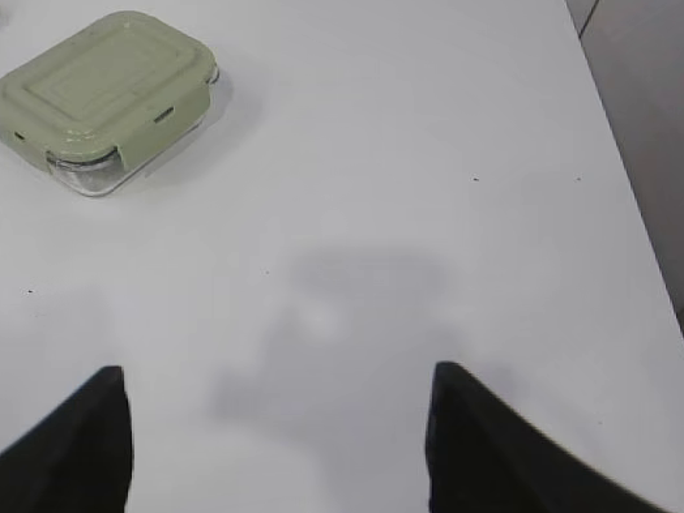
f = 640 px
Query: To aim at the lunch box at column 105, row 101, where should the TCP go, across and up or down? Use millimeters.
Result: About 104 mm to the left and 4 mm up.
Query: Given the gripper's current pointing direction, how far ahead of the fingertips is the lunch box? Use millimeters.
Result: 323 mm along the approach axis.
